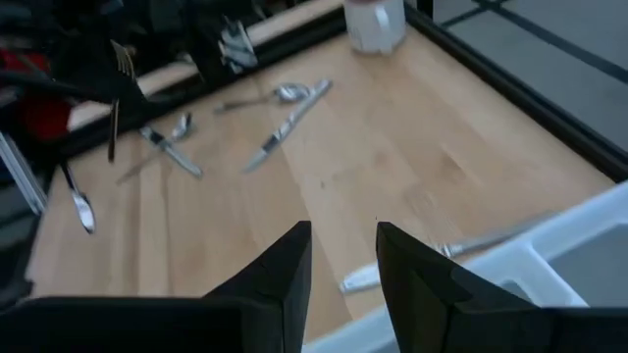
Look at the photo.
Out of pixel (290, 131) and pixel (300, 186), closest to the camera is pixel (300, 186).
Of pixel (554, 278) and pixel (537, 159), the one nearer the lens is pixel (554, 278).
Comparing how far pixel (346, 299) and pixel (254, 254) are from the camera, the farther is pixel (254, 254).
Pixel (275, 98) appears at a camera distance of 56.1 cm.
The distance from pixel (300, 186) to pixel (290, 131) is 11.1 cm.
